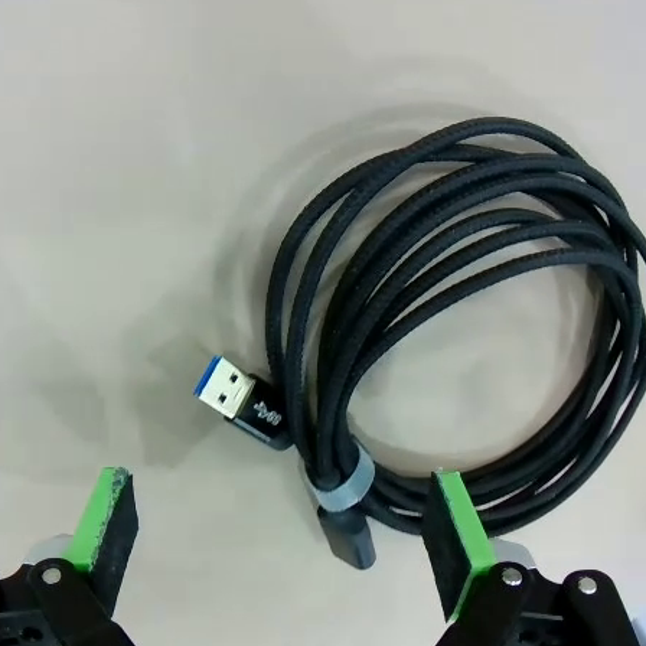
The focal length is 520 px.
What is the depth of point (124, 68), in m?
0.111
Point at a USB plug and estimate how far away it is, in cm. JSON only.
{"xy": [234, 392], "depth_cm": 13.6}
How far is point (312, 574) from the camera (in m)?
0.194
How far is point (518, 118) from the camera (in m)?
0.115
